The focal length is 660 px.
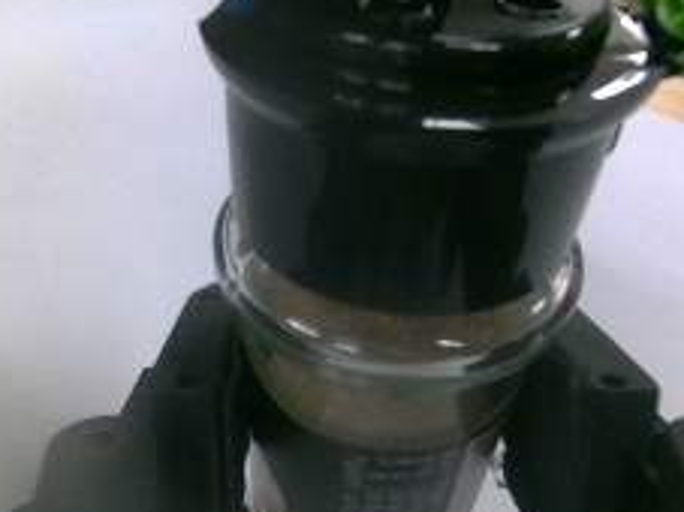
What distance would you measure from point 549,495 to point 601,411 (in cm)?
1.4

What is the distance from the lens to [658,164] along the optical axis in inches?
9.73

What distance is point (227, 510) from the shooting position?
71 millimetres

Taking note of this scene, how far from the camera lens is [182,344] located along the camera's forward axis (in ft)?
0.25

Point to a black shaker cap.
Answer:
[414,128]

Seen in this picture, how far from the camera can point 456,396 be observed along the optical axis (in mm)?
62

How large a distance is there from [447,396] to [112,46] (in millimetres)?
293

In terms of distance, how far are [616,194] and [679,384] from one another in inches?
3.33

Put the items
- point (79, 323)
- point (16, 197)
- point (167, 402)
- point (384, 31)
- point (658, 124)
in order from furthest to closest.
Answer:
point (658, 124), point (16, 197), point (79, 323), point (167, 402), point (384, 31)

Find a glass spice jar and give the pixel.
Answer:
(384, 384)

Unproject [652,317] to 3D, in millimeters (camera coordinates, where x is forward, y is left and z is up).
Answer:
(183, -85, -17)

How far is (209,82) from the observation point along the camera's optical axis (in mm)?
282

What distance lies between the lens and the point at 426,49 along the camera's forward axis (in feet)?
0.15

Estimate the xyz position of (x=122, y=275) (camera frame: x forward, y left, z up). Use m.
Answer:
(0.183, 0.062, -0.006)

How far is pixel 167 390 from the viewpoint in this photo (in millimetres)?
68

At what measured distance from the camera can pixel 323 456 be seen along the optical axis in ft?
0.22

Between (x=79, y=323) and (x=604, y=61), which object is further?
(x=79, y=323)

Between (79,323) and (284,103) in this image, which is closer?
(284,103)

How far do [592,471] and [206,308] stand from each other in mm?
50
